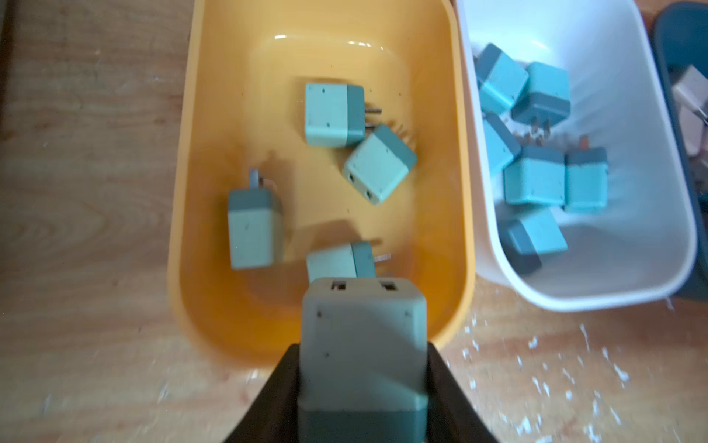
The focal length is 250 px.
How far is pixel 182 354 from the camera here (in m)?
0.17

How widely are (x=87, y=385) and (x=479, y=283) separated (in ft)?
0.95

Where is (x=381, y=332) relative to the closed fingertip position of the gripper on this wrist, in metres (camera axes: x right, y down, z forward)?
(0.007, -0.018, -0.022)

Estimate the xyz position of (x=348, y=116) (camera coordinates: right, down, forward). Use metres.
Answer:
(-0.007, -0.069, 0.187)

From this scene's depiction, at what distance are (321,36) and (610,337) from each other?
0.36 metres

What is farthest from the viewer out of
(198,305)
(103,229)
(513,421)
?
(513,421)

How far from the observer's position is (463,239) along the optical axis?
0.15 m

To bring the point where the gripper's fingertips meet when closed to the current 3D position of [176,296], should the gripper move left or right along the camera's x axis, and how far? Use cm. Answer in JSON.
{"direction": "left", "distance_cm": 8.8}

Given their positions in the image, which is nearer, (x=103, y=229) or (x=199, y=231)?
(x=199, y=231)

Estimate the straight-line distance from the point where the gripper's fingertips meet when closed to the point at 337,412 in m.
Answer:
0.02

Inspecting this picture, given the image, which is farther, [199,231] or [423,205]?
[423,205]

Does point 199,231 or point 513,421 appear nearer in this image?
point 199,231

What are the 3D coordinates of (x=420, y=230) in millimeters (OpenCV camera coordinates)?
(50, 12, 201)

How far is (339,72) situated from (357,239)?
0.455ft

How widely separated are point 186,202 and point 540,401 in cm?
29.4

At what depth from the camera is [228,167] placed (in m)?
0.17

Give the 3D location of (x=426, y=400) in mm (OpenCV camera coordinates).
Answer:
(21, 53, 75)

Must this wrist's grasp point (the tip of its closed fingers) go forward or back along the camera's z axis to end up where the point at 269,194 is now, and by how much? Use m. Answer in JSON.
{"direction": "forward", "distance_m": 0.062}

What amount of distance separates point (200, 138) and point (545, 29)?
1.000 ft

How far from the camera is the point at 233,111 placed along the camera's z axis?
18.1 centimetres

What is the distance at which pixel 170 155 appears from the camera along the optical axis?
192 millimetres

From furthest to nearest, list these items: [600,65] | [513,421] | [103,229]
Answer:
[600,65], [513,421], [103,229]

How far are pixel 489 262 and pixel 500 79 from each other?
153 millimetres

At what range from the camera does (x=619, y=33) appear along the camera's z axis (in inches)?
8.13

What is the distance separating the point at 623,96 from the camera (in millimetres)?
207

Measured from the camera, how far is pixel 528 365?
0.21m

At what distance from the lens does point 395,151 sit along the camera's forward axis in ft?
0.62
